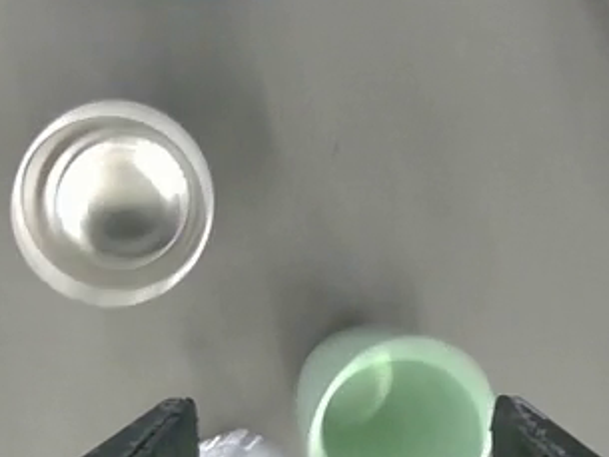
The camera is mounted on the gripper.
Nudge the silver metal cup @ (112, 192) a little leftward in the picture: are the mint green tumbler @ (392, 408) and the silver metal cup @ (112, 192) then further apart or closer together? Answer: further apart
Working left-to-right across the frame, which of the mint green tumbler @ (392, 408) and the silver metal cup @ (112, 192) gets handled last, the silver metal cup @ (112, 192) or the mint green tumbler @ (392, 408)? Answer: the mint green tumbler
